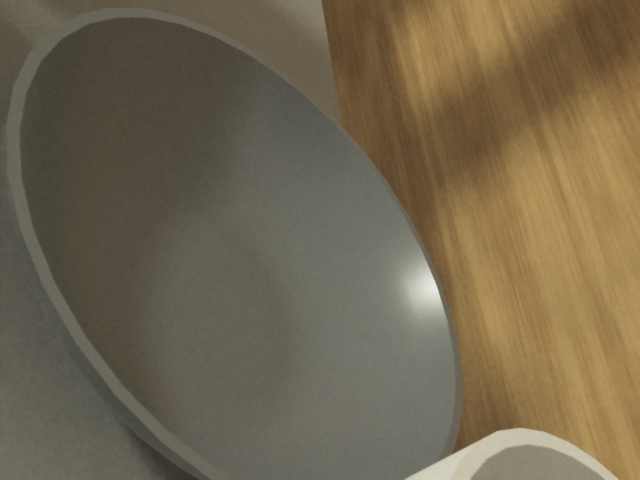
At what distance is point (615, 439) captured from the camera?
0.481m

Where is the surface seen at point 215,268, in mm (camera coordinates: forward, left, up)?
(270, 28, -8)

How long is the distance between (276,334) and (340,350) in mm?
21

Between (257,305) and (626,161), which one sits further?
(626,161)

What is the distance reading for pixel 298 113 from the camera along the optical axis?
0.977ft

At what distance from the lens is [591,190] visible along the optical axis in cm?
54.9

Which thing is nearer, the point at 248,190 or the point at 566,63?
the point at 248,190

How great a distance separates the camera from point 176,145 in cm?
28.0

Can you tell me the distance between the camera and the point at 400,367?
28.0 cm

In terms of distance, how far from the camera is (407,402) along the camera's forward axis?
27.0 cm

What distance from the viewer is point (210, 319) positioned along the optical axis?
0.258 m

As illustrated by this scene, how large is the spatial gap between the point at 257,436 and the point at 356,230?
3.13 inches

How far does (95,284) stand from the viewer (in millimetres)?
235

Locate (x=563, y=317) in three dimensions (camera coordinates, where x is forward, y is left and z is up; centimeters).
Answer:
(53.1, -12.9, -4.1)

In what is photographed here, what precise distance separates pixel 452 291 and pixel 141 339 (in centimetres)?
38.2

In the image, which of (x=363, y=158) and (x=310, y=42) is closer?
(x=363, y=158)

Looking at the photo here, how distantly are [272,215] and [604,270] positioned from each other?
28.0 cm
